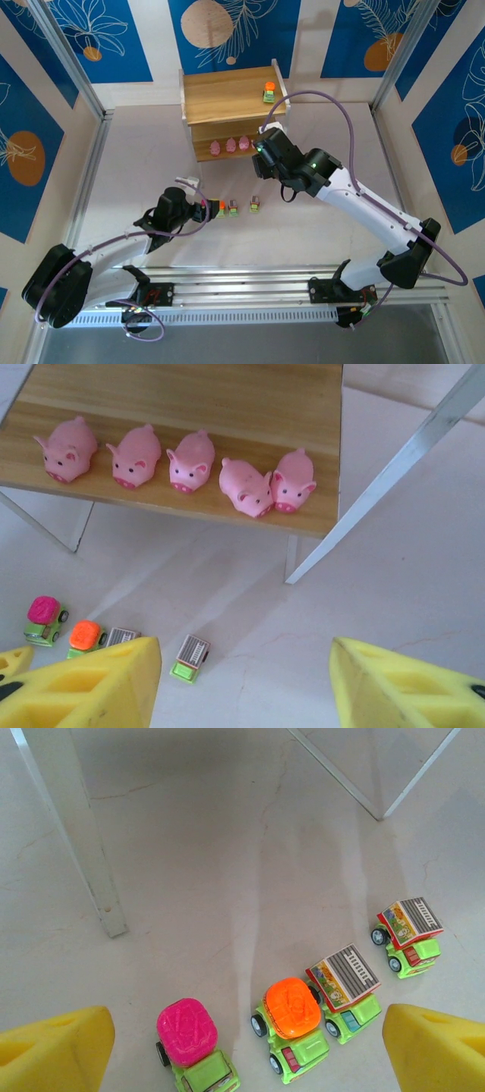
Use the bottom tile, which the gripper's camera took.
Query: Is the spot at pixel x=120, y=741 farther from the camera than the pink-topped truck near x=190, y=1043? Yes or no?
Result: Yes
Query: Which of the spot at pixel x=83, y=1040 or the spot at pixel x=85, y=868 is the shorter distance from the camera?
Result: The spot at pixel x=83, y=1040
Query: The spot at pixel x=337, y=748 and the spot at pixel x=185, y=784: which of them is farther from the lens?
Result: The spot at pixel x=337, y=748
Query: Which is closest to the camera between the spot at pixel x=83, y=886 and the spot at pixel x=376, y=905?
Result: The spot at pixel x=83, y=886
Query: Straight-line distance, the spot at pixel x=337, y=748 to the pink-topped truck near x=190, y=1043? No need to be exact.
Result: 15 in
